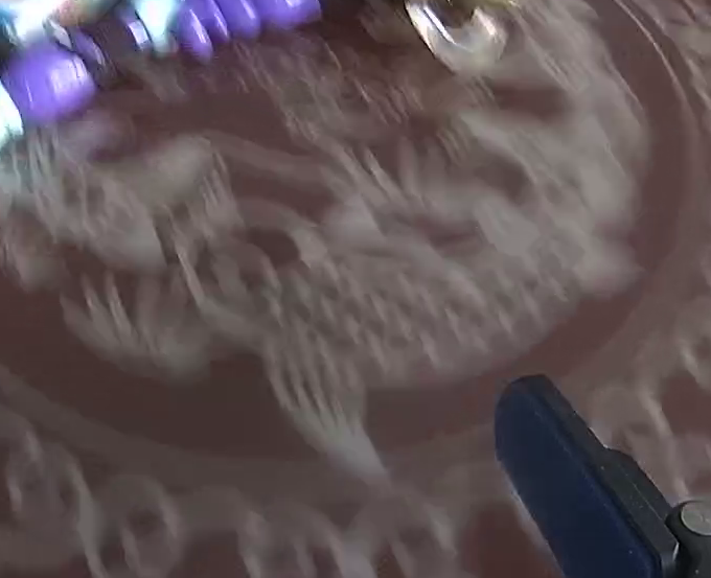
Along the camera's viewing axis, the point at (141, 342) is 5.6 inches out.
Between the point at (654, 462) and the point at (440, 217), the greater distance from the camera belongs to the point at (440, 217).
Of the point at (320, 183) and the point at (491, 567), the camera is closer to the point at (491, 567).
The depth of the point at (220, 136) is 6.7 inches.
